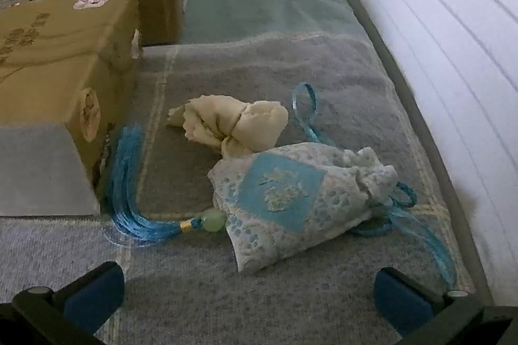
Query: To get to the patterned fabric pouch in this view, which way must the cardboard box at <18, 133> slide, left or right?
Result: right
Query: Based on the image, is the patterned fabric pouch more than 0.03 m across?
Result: Yes
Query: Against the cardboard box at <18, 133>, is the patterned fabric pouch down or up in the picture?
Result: down
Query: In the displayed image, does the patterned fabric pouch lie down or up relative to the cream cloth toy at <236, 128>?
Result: down
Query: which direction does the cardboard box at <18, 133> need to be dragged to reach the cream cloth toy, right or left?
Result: right
